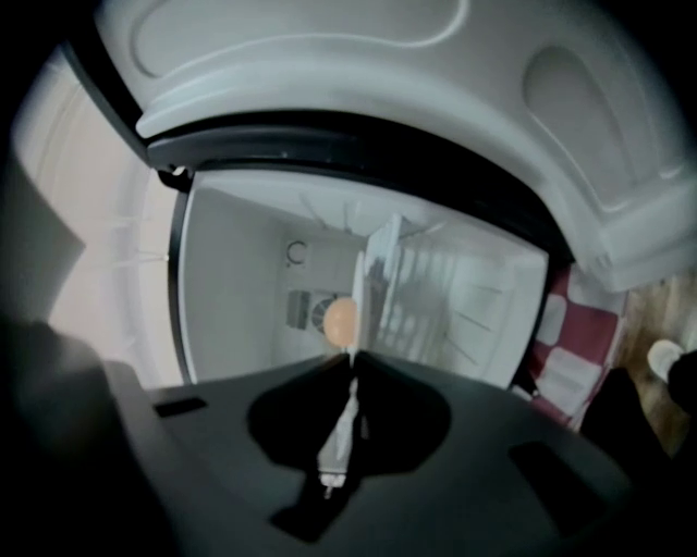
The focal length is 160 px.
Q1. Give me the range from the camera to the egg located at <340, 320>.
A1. around 146 millimetres

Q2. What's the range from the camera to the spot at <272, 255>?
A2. around 296 millimetres

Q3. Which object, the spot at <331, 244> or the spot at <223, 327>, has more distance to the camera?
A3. the spot at <331, 244>

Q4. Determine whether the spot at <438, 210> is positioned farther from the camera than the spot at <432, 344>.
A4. no

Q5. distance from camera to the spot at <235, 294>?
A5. around 205 millimetres

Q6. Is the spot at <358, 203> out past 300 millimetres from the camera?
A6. no

